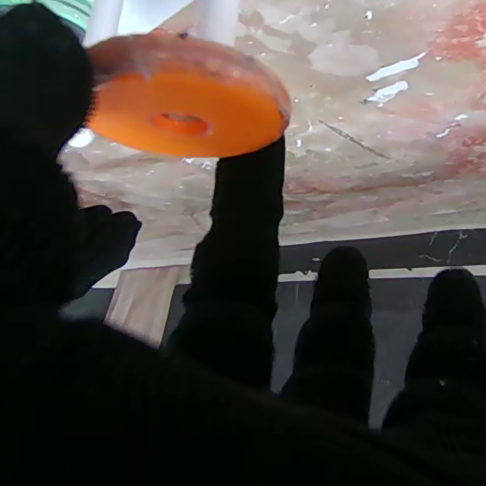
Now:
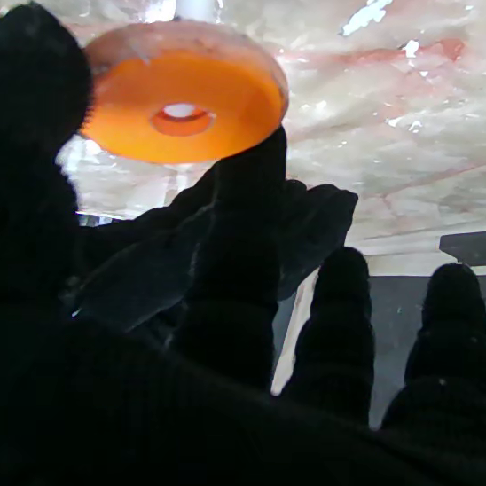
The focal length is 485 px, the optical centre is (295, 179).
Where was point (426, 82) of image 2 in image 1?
hidden
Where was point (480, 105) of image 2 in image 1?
hidden
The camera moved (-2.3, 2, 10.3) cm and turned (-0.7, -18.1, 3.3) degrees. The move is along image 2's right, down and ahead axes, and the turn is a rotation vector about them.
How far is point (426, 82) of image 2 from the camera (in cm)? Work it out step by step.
In image 1: hidden, so can't triangulate
Depth ≈ 27.0 cm
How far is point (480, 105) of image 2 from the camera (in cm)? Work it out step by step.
In image 1: hidden, so can't triangulate
Depth ≈ 29.4 cm
